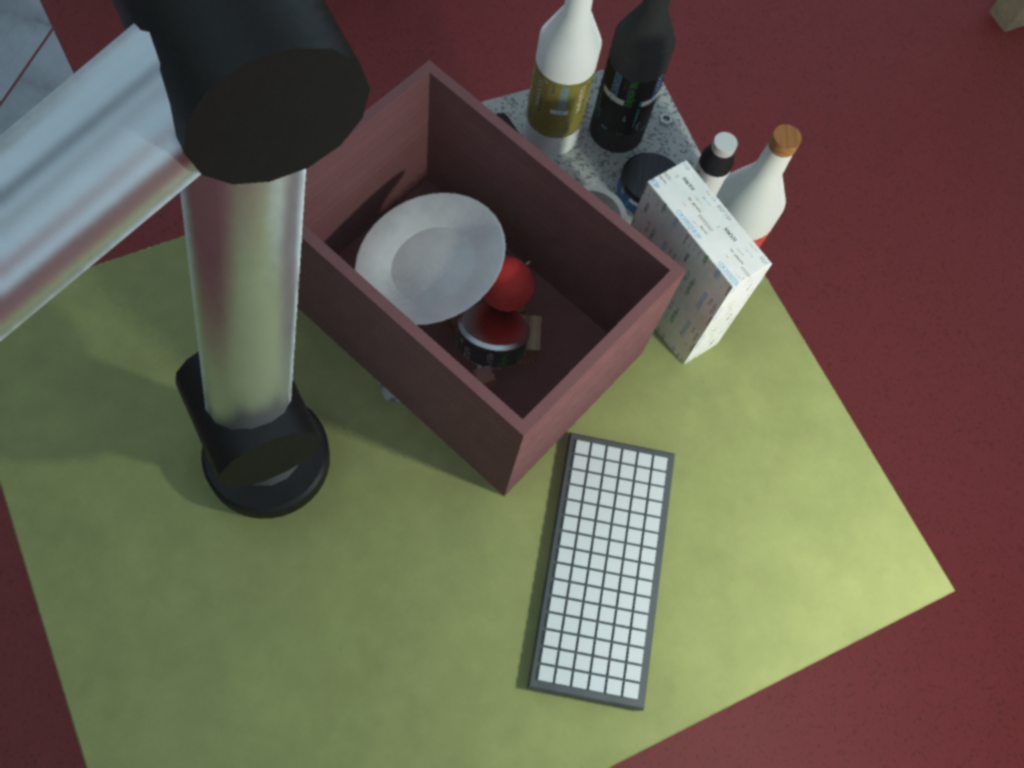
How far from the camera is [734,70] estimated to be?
90.91 inches

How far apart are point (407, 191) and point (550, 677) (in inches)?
25.12

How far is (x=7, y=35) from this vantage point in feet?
6.160

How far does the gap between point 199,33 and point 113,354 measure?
2.570 ft

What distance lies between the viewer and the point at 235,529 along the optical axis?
3.797ft

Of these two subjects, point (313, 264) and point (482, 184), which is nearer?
point (313, 264)

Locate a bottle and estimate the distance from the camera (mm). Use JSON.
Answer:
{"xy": [717, 160], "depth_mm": 1295}

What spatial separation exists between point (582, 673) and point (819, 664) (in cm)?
87.1

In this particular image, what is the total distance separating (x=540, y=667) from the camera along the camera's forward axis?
1115 mm

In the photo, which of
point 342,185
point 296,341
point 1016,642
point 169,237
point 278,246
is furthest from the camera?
point 169,237

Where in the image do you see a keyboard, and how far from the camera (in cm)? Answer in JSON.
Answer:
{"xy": [603, 573], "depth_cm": 116.4}

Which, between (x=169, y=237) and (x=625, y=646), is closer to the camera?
(x=625, y=646)

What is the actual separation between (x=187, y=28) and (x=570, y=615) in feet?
2.612

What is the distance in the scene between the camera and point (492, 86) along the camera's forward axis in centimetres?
222.9

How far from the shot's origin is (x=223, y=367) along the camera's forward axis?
863mm

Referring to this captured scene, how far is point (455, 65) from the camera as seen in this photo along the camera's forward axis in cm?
224.1

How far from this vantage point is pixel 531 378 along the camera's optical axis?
4.127ft

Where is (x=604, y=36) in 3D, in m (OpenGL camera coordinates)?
(0.210, 0.789, -2.310)

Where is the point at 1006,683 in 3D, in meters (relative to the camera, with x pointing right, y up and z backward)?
(0.896, -0.543, -1.843)
